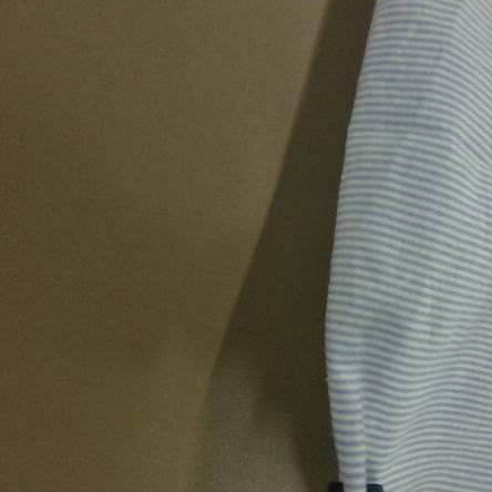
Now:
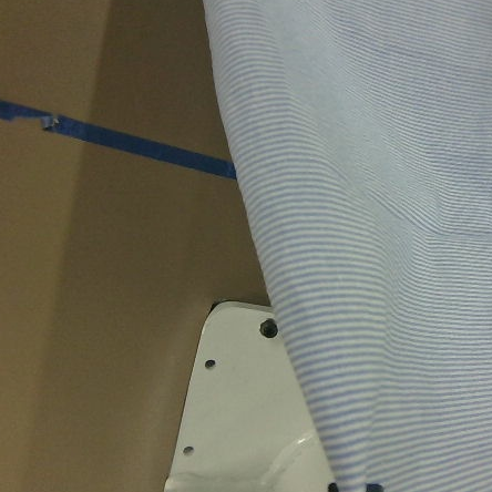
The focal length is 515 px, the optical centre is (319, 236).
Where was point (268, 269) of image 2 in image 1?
moved
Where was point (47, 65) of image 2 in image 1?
out of view
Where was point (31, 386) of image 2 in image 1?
out of view
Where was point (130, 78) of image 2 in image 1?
out of view
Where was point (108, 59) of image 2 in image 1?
out of view
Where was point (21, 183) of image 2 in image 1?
out of view
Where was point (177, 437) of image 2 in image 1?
out of view
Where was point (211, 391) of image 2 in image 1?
out of view
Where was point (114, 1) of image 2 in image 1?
out of view
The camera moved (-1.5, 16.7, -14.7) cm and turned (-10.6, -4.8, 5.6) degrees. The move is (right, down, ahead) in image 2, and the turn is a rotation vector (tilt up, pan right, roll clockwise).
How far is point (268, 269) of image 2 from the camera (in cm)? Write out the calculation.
In image 1: it moved, so can't triangulate
Estimated depth: about 18.3 cm
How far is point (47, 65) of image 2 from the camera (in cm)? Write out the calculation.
In image 1: out of view, so can't triangulate
Estimated depth: about 28.7 cm
